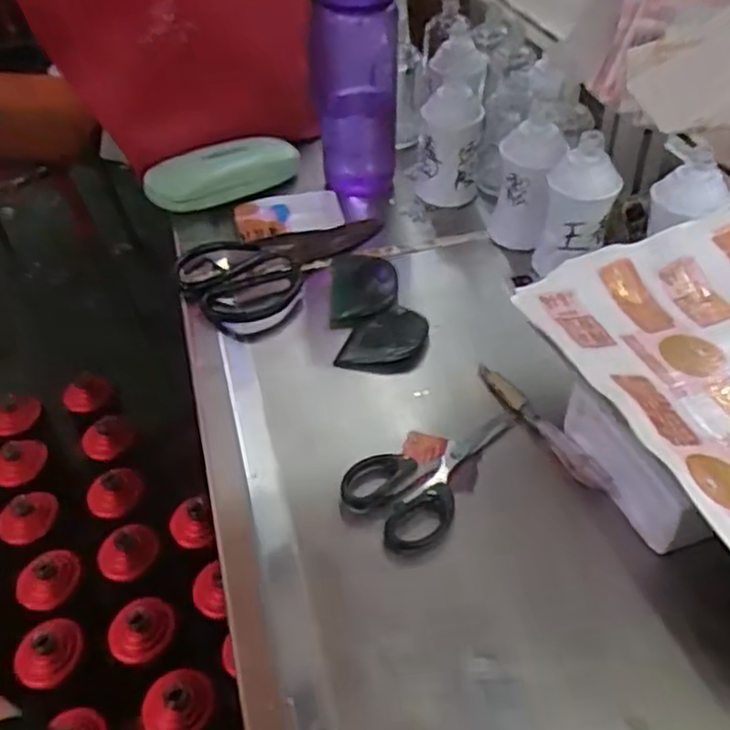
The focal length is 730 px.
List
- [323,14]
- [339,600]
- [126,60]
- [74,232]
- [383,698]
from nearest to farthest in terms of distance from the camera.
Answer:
[383,698], [339,600], [323,14], [126,60], [74,232]

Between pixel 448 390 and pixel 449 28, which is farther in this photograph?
pixel 449 28

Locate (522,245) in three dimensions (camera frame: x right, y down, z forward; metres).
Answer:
(0.138, -0.104, 0.637)

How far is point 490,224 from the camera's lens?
0.64 m

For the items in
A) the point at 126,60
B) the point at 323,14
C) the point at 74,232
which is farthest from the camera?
the point at 74,232

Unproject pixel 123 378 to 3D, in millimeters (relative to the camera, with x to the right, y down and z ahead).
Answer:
(-652, 36, 1967)

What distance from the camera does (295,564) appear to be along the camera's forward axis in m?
0.42

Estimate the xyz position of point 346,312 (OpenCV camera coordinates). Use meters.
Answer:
(-0.015, -0.041, 0.576)

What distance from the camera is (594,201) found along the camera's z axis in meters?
0.56

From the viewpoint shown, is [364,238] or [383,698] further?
[364,238]

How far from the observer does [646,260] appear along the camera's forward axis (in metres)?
0.52

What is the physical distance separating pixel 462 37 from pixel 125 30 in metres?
0.32

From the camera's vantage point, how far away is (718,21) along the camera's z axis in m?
0.45

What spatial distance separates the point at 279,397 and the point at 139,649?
482 millimetres

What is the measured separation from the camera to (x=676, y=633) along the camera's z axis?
1.262 feet

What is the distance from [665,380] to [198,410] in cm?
29.9

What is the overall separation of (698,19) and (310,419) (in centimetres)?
35.2

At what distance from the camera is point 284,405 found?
0.50 meters

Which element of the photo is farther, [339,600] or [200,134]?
[200,134]

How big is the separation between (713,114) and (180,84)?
464 mm

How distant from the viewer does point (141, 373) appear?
6.434 ft

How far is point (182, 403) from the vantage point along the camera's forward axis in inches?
78.76

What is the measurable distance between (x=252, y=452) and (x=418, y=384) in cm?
13.3
